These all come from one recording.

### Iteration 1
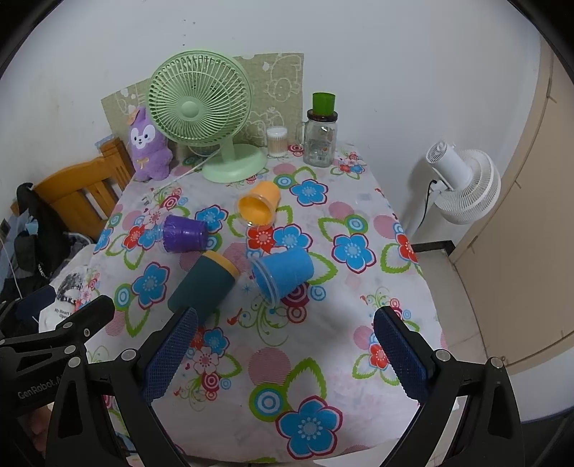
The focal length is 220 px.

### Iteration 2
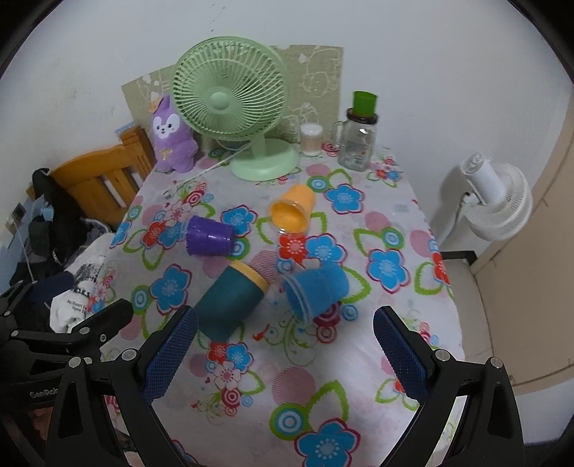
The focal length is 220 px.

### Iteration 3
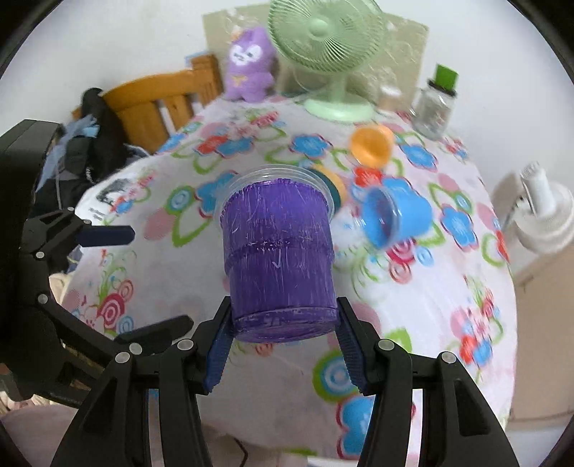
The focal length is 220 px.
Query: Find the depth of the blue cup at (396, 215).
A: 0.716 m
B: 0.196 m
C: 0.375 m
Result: B
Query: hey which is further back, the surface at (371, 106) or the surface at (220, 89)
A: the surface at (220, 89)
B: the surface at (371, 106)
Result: A
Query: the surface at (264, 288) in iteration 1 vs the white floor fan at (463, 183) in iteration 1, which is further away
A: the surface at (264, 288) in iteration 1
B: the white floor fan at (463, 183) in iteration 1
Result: B
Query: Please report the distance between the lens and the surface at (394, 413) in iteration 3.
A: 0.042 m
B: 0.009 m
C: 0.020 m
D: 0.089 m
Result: A
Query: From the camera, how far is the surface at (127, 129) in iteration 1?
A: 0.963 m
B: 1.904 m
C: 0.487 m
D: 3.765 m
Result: C
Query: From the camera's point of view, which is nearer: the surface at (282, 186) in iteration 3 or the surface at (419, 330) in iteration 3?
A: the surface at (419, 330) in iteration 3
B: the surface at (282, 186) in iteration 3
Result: B
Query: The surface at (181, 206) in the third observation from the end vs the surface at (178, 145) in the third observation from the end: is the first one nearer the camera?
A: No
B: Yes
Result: B
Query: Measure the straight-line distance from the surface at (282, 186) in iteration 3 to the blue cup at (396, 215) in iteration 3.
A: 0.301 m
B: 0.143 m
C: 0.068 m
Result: B
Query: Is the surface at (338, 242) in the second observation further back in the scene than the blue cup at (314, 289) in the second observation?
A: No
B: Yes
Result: B
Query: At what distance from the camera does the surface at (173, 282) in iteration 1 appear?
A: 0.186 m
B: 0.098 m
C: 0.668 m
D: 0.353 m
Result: D
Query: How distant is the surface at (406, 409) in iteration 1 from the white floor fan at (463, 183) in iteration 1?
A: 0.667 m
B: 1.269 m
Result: A
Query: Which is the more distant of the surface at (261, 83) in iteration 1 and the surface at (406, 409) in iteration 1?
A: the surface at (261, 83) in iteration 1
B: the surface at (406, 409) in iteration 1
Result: A
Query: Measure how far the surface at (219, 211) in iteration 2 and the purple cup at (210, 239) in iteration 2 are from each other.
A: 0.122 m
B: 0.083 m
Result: A
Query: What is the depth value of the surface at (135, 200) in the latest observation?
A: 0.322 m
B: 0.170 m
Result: A
